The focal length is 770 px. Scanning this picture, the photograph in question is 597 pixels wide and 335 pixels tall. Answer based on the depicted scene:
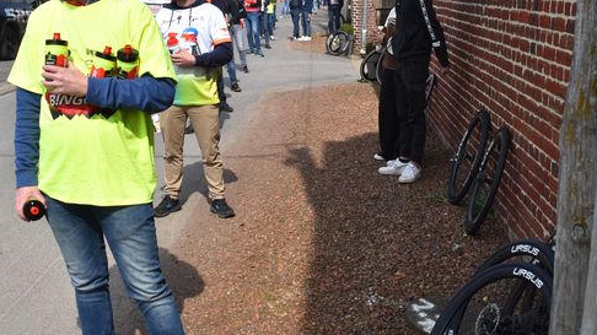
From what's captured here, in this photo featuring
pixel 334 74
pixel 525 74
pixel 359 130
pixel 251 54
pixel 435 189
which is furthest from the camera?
pixel 251 54

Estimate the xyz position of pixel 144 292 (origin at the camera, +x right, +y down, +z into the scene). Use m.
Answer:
(-0.68, 0.55, 3.39)

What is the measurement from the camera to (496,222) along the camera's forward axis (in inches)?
219

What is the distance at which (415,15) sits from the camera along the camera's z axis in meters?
6.90

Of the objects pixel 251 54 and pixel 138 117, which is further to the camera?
pixel 251 54

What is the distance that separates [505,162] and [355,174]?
234 cm

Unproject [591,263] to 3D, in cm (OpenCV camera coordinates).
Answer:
(61, 20, 162)

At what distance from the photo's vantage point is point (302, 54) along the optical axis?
852 inches

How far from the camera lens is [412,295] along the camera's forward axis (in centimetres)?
454

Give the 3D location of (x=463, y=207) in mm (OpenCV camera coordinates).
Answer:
(1311, 321, 6127)

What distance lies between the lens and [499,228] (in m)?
5.46

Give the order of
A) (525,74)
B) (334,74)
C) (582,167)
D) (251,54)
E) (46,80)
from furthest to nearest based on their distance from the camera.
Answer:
(251,54)
(334,74)
(525,74)
(46,80)
(582,167)

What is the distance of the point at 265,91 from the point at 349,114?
3.12m

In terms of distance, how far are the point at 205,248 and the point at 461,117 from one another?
307cm

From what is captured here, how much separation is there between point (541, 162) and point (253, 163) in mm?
4317

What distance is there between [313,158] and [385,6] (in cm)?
534

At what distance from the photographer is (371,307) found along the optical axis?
173 inches

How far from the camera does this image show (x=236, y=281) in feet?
16.3

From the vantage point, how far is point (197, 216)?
21.1ft

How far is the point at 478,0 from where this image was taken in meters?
6.66

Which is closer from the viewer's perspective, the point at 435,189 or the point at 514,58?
the point at 514,58

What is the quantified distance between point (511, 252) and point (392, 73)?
452cm

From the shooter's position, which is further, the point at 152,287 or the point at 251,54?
the point at 251,54
